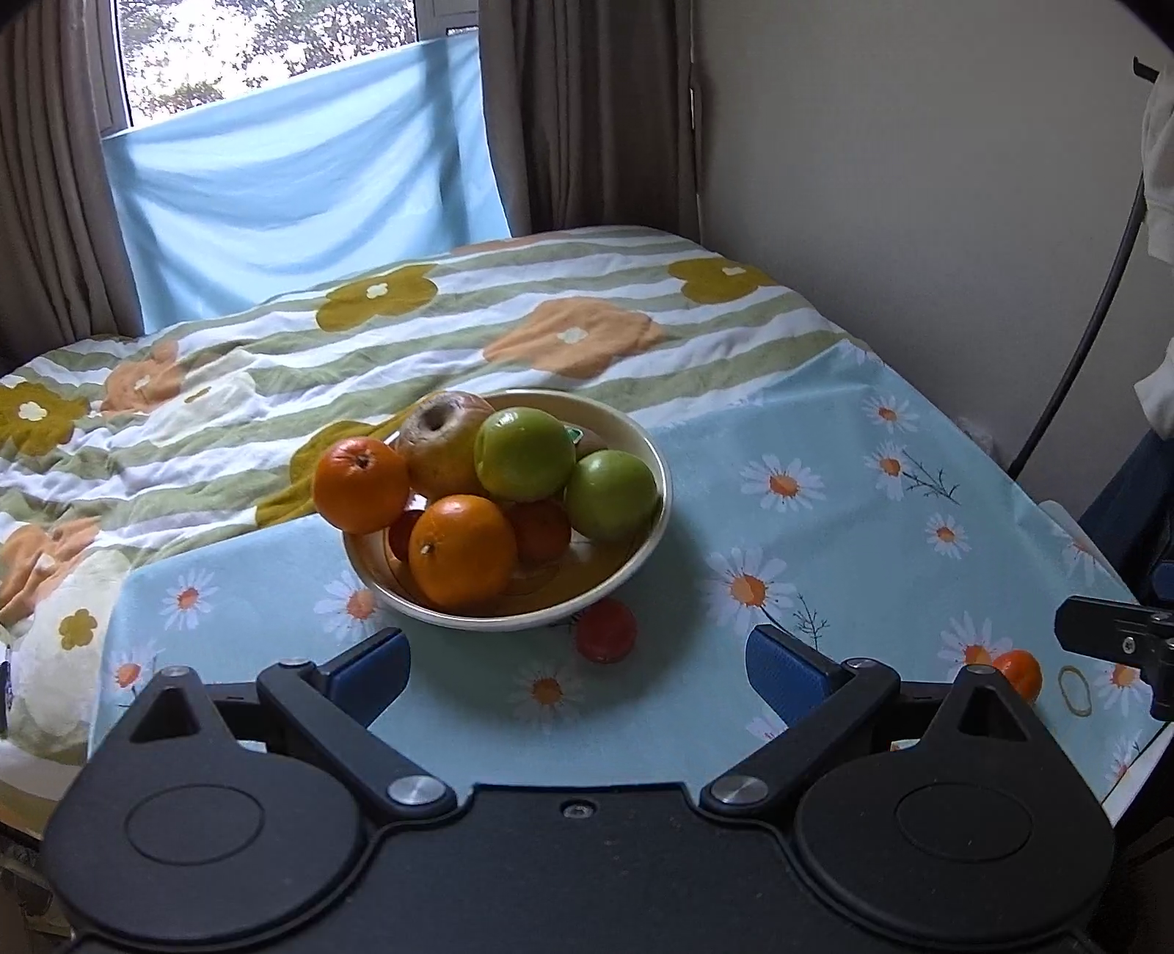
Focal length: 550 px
- the orange at (462, 548) - width: 2.2 inches.
- closest between the flowered quilt at (181, 439) and the light blue daisy cloth: The light blue daisy cloth.
- the orange at (462, 548) camera depth: 10.6 inches.
